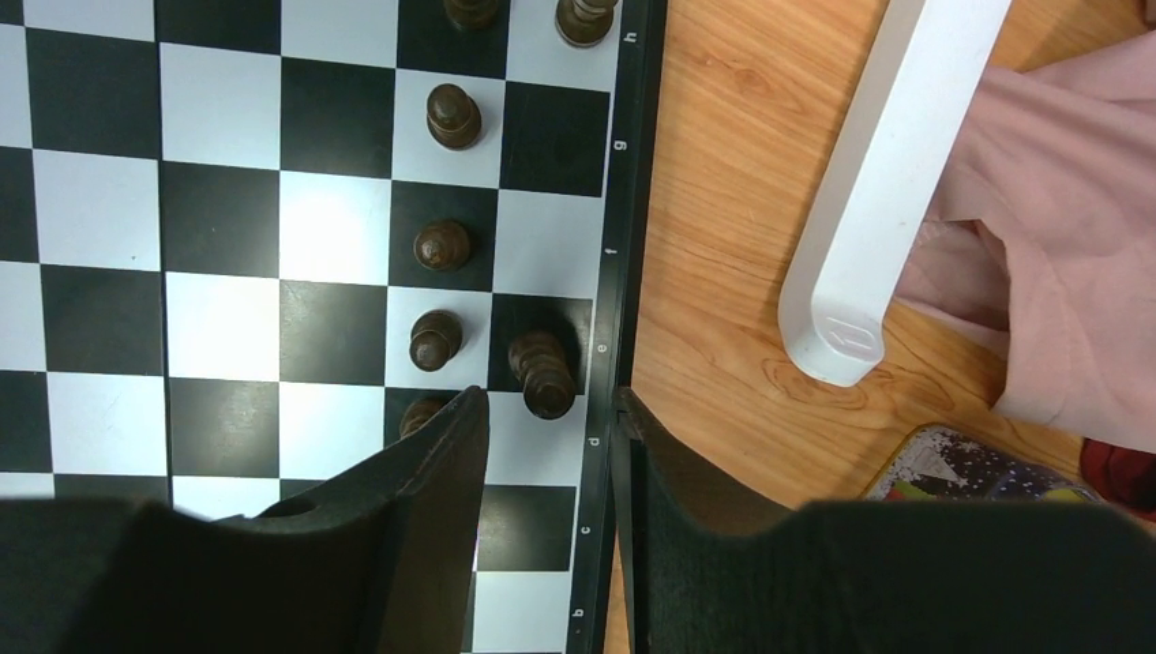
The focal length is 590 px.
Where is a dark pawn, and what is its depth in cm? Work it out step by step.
Pixel: (540, 368)
Edges: (520, 382), (566, 367)
Apparent size = √((566 - 520)² + (382 - 367)²) = 48 px
True size ≈ 1.3 cm
Distance from the camera = focal length × true size / apparent size = 590 × 1.3 / 48 = 16.0 cm
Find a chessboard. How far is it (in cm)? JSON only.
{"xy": [235, 176], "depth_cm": 16.7}
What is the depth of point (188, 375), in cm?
17.4
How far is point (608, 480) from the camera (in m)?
0.195
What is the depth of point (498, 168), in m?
0.176
